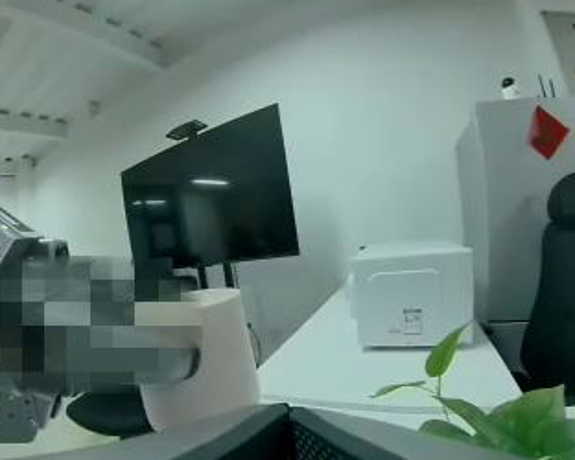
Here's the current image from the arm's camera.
Give the depth of point x=262, y=354 relative to the camera. I need it in feet. A rough figure will do.

roughly 6 feet

Give the depth of point x=153, y=85 relative to the camera. I need it in feet. A rough figure will do.

roughly 7 feet

Depth-wise, point x=231, y=284 or the green leafy sprig at pixel x=520, y=422: which comes first?

the green leafy sprig at pixel x=520, y=422

Camera-to-point x=457, y=260 range in feet? A rough figure will do.

roughly 2 feet

